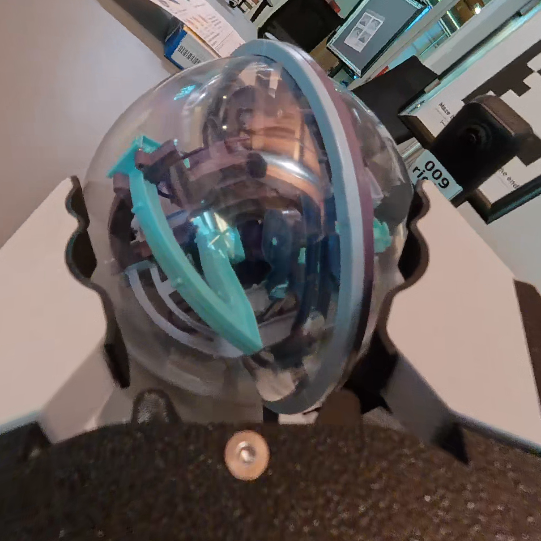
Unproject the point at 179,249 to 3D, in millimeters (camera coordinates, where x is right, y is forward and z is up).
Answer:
(-30, 115, 8)

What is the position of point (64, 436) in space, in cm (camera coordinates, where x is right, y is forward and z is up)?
(-3.6, 6.6, -2.7)

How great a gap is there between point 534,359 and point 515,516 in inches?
1.18

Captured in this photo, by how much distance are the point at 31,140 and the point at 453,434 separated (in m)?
0.252

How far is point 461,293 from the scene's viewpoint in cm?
8.5

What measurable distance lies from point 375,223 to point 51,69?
0.934 ft

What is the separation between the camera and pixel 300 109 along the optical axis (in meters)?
0.118

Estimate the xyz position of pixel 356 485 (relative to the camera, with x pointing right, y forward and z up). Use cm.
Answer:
(1.1, 5.4, -2.7)

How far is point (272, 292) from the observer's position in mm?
127

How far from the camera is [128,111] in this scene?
0.137 m

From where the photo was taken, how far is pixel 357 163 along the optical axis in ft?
0.354

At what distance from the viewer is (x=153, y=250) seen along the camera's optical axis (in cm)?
11.5

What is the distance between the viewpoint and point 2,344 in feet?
0.227

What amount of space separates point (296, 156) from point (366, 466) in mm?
92

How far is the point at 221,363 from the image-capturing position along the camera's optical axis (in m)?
0.140

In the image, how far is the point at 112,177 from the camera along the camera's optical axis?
128 millimetres

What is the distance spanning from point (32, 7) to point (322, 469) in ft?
1.343
